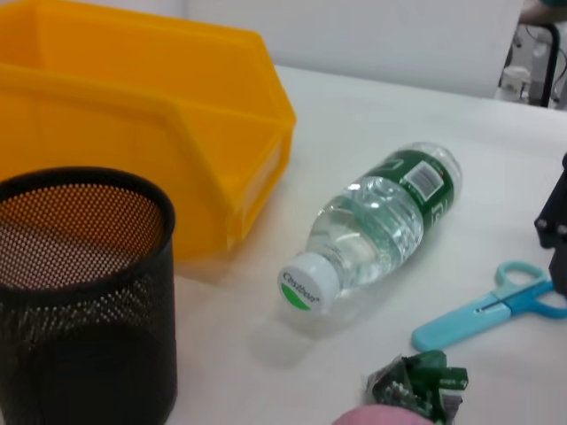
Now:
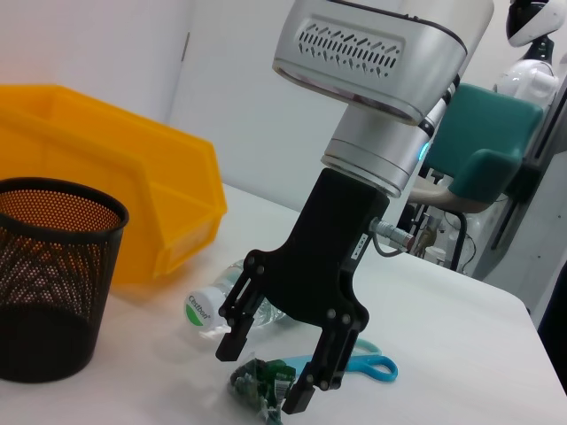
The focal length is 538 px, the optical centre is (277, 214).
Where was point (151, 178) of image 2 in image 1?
[189, 97]
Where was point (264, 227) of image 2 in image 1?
[338, 115]
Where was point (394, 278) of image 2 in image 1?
[518, 147]
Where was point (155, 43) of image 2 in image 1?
out of view
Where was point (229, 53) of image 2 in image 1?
out of view
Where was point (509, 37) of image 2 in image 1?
out of view
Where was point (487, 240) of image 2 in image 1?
out of view
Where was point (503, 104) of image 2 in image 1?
out of view
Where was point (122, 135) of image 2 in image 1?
[136, 46]
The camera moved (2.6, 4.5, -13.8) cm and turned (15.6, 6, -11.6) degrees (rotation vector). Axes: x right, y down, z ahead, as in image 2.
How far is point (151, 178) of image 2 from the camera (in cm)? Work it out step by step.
In image 1: (189, 97)
Lens distortion: small
Corrected for the turn = (189, 97) rotated by (-15.6, -6, 11.6) degrees = (144, 223)
Disparity in y = 223 − 178 = 45 px
Pixels from centre = 223 − 214 = 9 px
Depth = (focal length × move down − pixels from centre × move ahead) ÷ disparity = (538 × 4.5 − 9 × (-13.8)) ÷ 45 = (2421 − (-124.2)) ÷ 45 = 2545.2 ÷ 45 = 56.6 cm
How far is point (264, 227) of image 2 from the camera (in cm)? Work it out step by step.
In image 1: (338, 115)
Lens distortion: small
Corrected for the turn = (338, 115) rotated by (-15.6, -6, 11.6) degrees = (285, 270)
Disparity in y = 270 − 227 = 43 px
Pixels from centre = 270 − 214 = 56 px
Depth = (focal length × move down − pixels from centre × move ahead) ÷ disparity = (538 × 4.5 − 56 × (-13.8)) ÷ 43 = (2421 − (-772.8)) ÷ 43 = 3193.8 ÷ 43 = 74.3 cm
